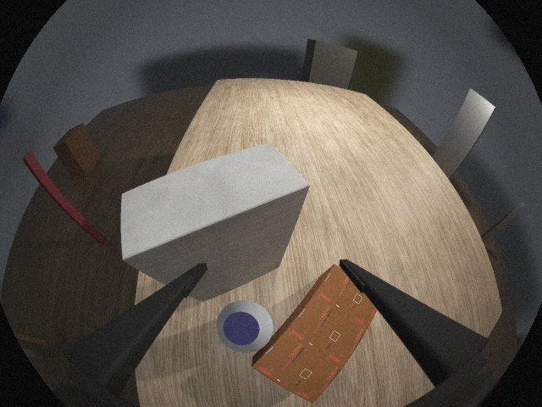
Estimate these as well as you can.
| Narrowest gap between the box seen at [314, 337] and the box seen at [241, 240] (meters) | 0.068 |
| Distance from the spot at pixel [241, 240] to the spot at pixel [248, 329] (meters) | 0.076 |
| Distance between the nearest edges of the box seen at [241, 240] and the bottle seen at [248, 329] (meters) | 0.033 |
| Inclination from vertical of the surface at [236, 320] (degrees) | 90 |
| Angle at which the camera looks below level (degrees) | 53 |
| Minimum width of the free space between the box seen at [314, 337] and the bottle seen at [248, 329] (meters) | 0.011 |
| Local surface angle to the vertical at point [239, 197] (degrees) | 90 |
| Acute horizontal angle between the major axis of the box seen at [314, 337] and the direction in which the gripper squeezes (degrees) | 49 |
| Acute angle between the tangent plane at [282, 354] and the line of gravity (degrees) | 90 |
